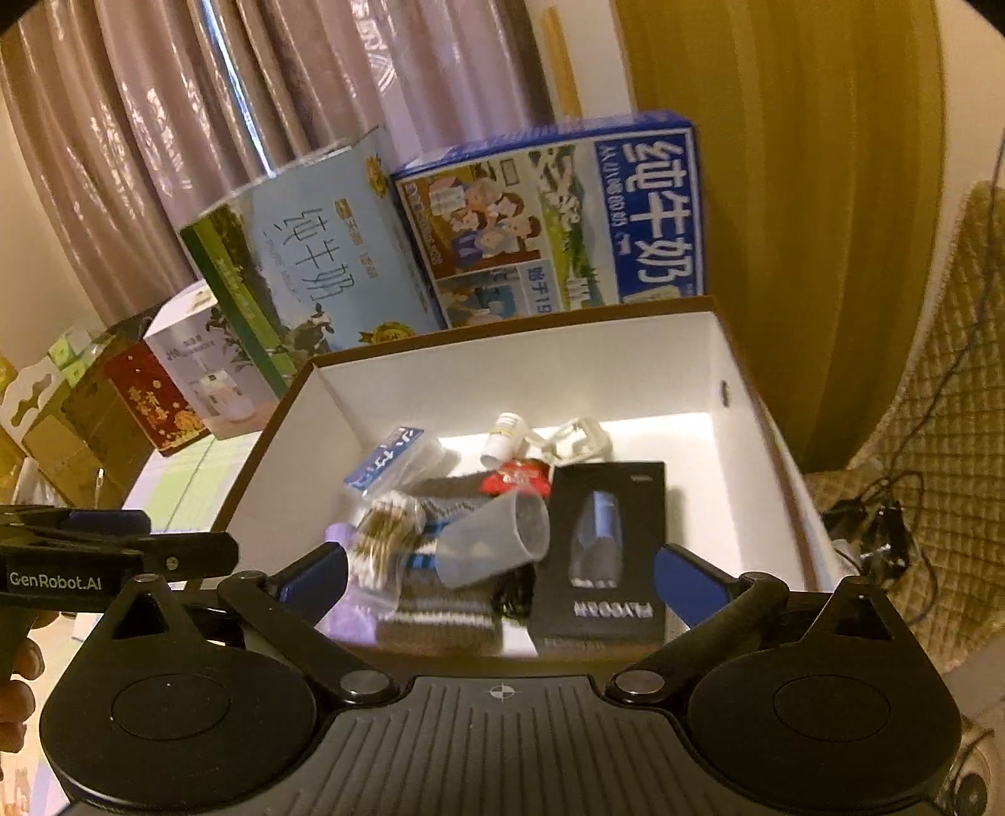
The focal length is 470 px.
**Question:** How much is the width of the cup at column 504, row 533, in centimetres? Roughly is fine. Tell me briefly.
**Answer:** About 4 centimeters, judging by the image.

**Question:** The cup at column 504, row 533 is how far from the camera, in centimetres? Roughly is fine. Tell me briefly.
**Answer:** Maybe 28 centimeters.

